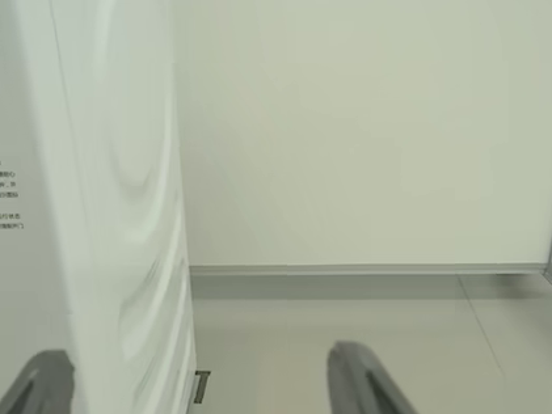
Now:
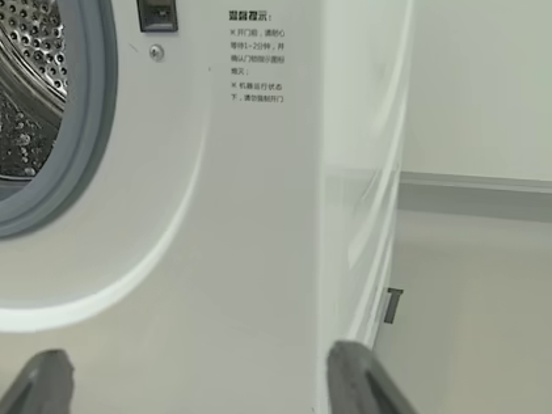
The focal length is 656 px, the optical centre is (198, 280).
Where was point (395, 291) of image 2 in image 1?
[202, 373]
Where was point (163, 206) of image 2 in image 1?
out of view
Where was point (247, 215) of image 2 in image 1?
[9, 323]
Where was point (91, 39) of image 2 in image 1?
out of view
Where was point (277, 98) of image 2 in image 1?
[17, 225]
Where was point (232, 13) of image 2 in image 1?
out of view
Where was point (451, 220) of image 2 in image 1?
[252, 303]
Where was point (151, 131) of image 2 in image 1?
out of view
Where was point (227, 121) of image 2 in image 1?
out of view
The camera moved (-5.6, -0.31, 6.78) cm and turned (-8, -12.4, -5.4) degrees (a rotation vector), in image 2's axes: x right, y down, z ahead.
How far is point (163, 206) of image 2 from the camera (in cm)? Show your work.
Same point in image 1: out of view, so can't triangulate
Estimated depth ~ 41.4 cm
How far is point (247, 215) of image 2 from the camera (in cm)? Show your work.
Same point in image 1: (9, 323)
Lens distortion: small
Without the rotation = (9, 323) rotated by (8, 12.4, 5.4) degrees = (157, 220)
Disparity in x = 157 - 247 = -90 px
Pixels from centre = 157 - 198 = -41 px
Depth = (focal length * move right - pixels from centre * move ahead) / disparity = (656 * (-5.6) - (-41) * 6.78) / (-90) = (-3673.6 - (-277.98)) / (-90) = -3395.62 / (-90) = 37.7 cm
